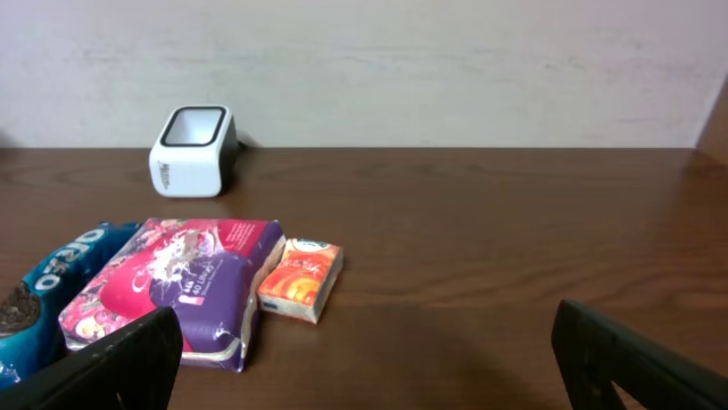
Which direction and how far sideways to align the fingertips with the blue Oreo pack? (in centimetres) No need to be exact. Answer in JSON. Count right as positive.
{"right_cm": -24}
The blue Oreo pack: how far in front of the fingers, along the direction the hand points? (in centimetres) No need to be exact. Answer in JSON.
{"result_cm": 14}
